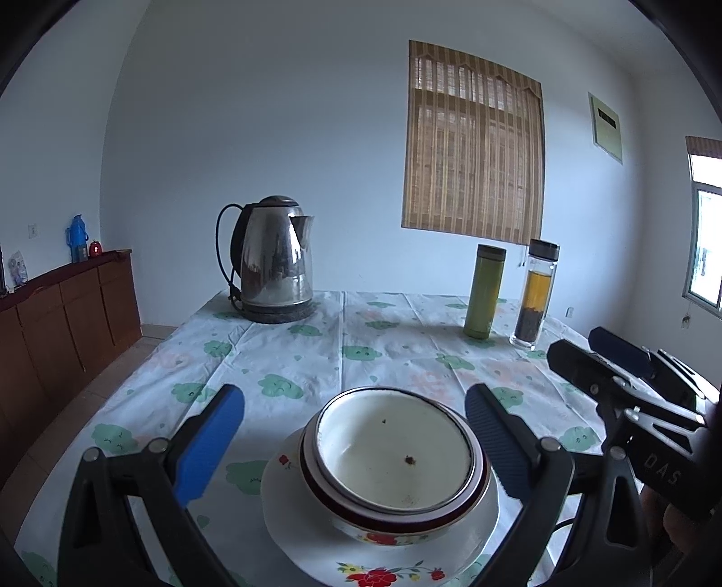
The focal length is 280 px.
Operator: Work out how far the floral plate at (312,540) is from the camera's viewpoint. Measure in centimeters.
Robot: 12.8 centimeters
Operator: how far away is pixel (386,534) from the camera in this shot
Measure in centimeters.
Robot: 10.3 centimeters
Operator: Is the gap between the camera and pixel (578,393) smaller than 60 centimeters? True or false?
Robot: true
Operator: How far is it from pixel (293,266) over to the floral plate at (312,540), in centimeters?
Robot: 47.9 centimeters
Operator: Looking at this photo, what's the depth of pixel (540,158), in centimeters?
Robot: 158.4 centimeters
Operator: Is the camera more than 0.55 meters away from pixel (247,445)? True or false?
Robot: false
